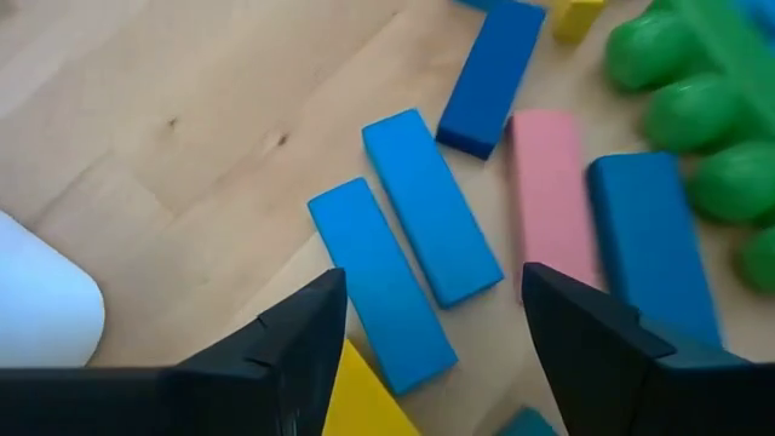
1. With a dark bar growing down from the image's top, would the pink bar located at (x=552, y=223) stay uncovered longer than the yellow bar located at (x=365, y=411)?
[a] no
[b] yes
[a]
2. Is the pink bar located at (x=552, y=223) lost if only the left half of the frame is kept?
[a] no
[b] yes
[b]
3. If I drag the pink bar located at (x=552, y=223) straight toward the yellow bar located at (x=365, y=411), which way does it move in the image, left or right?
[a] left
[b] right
[a]
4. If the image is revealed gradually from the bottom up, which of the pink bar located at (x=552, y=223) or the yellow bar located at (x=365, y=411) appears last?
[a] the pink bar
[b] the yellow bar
[a]
